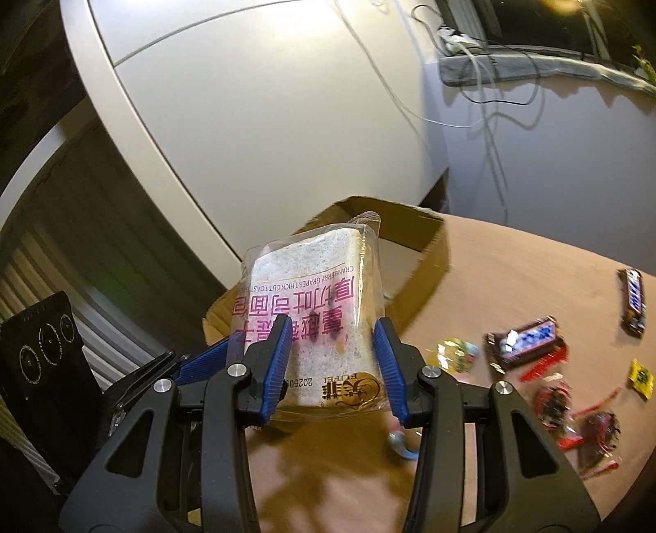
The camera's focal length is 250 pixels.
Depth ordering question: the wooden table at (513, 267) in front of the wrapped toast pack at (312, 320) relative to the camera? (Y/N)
N
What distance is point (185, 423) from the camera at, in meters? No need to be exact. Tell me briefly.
In camera coordinates, point (185, 423) has a depth of 0.06 meters.
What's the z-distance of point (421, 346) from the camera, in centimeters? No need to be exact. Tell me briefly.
The z-distance from the camera to point (421, 346) is 21 centimeters.
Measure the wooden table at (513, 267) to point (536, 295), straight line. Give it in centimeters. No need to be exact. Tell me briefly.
Between the wooden table at (513, 267) and point (536, 295), the distance is 5 centimeters.
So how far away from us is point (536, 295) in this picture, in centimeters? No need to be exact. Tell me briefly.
Point (536, 295) lies at roughly 19 centimeters from the camera.
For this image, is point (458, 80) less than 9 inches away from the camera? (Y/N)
N
